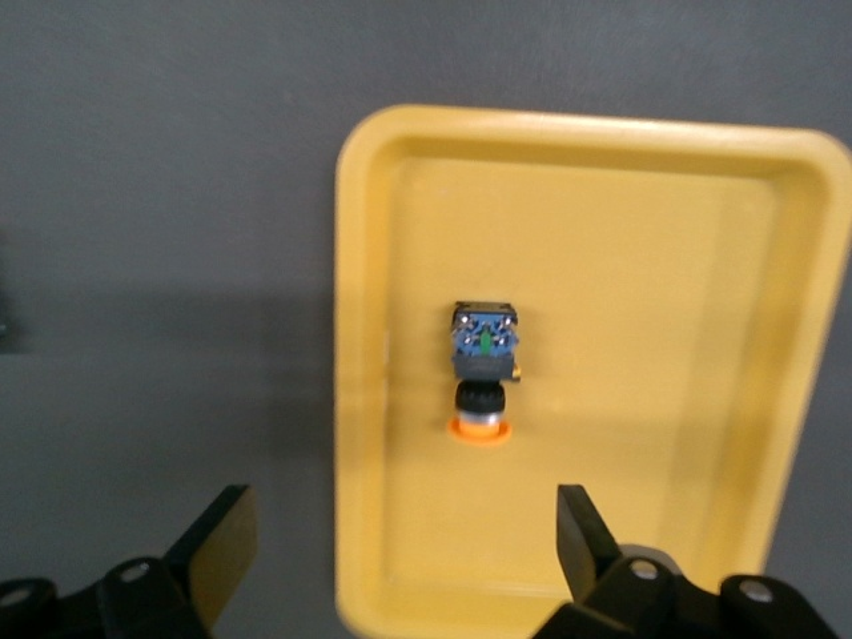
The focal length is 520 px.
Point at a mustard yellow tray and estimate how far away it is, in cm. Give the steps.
Position in the image: (639, 240)
Edges: (334, 371), (814, 376)
Size in pixels = sqrt((814 - 334)**2 + (376 - 371)**2) = 480 px
Real size ~ 26.9 cm
Distance from the camera = focal length * real size / size in pixels = 520 * 26.9 / 480 = 29.1 cm
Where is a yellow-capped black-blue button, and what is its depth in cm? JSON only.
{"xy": [483, 366], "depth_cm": 28.1}
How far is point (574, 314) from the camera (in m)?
0.306
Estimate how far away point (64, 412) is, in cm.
33.6
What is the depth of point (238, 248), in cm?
30.3
